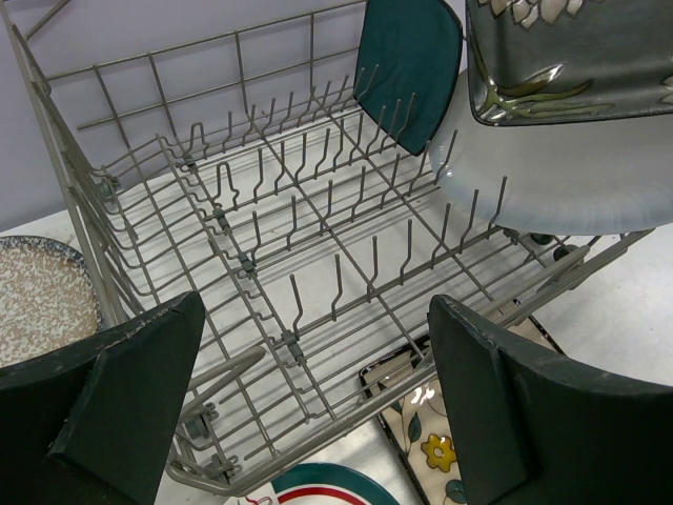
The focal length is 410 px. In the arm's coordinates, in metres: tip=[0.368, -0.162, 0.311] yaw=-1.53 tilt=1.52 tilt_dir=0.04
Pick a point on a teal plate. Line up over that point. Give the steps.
Teal plate: pixel (410, 53)
Where the gripper would land: (307, 461)
Offset right in the picture ~ 0.108 m
Offset up in the picture ~ 0.419 m
Picture right, in the arm's axes = (cos(yaw), sin(yaw)) = (cos(-1.53), sin(-1.53)) = (0.041, -0.999)
Picture up, in the arm's axes = (-sin(yaw), cos(yaw)) = (0.999, 0.041)
Move = offset right * picture right + offset up * picture up = 0.108 * (0.041, -0.999) + 0.419 * (0.999, 0.041) = (0.423, -0.091) m
Goal = tip + move = (0.368, -0.162) + (0.423, -0.091) = (0.791, -0.253) m
Length of the move = sqrt(0.423**2 + (-0.091)**2) = 0.433 m
Lined up before the move (within 0.02 m)? 0.433 >= 0.02, so no
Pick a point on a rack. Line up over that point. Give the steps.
Rack: pixel (317, 237)
Where the gripper would land: (307, 461)
Offset right in the picture ~ 0.002 m
Offset up in the picture ~ 0.257 m
Picture right, in the arm's axes = (cos(yaw), sin(yaw)) = (cos(-1.53), sin(-1.53)) = (0.041, -0.999)
Picture up, in the arm's axes = (-sin(yaw), cos(yaw)) = (0.999, 0.041)
Move = offset right * picture right + offset up * picture up = 0.002 * (0.041, -0.999) + 0.257 * (0.999, 0.041) = (0.257, 0.009) m
Goal = tip + move = (0.368, -0.162) + (0.257, 0.009) = (0.625, -0.153) m
Length of the move = sqrt(0.257**2 + 0.009**2) = 0.257 m
Lined up before the move (within 0.02 m)? 0.257 >= 0.02, so no
